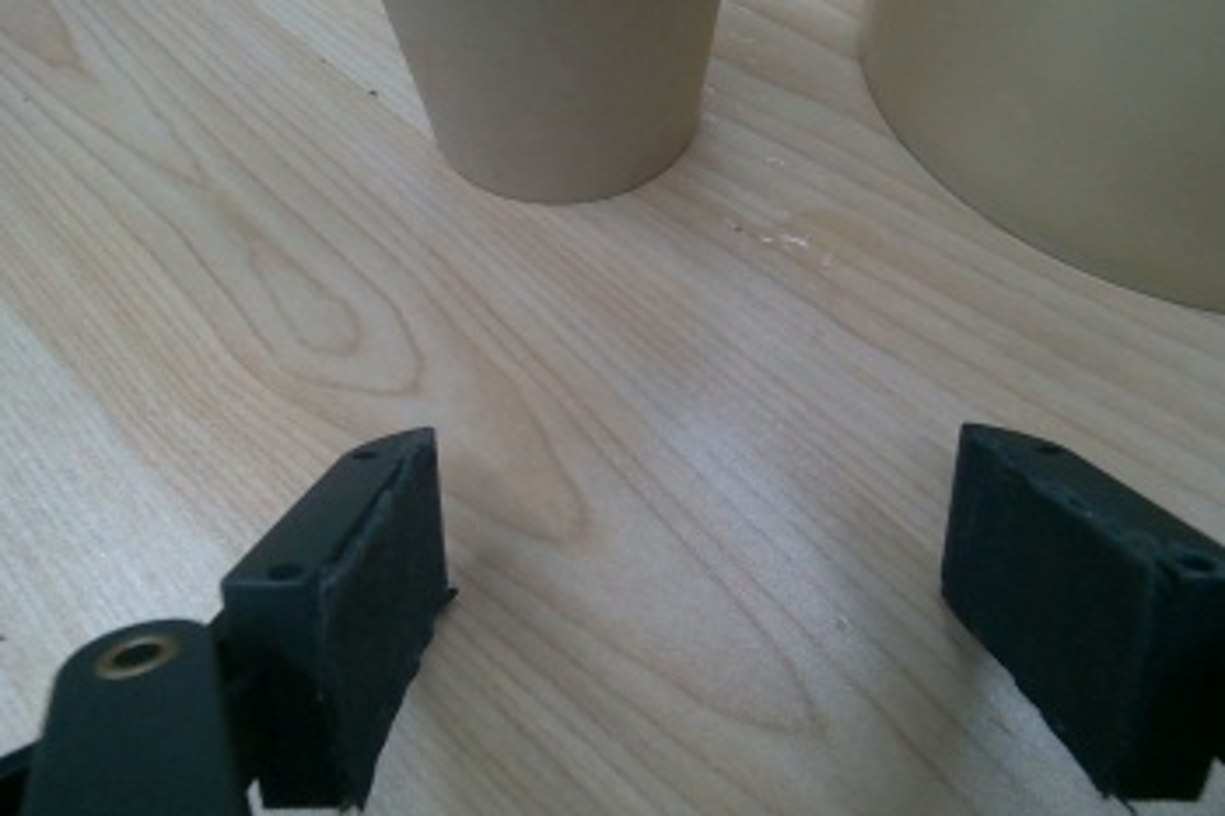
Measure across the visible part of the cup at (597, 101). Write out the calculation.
Actual size ~ 4.9 cm
Opposite edges: (421, 101), (698, 101)
Size in pixels = 698 - 421 = 277 px
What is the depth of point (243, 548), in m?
0.107
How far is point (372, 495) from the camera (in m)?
0.069
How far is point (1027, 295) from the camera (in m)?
0.130
